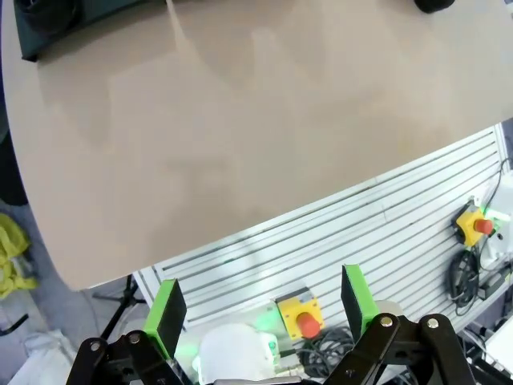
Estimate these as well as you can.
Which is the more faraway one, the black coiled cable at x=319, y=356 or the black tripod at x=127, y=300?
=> That would be the black tripod.
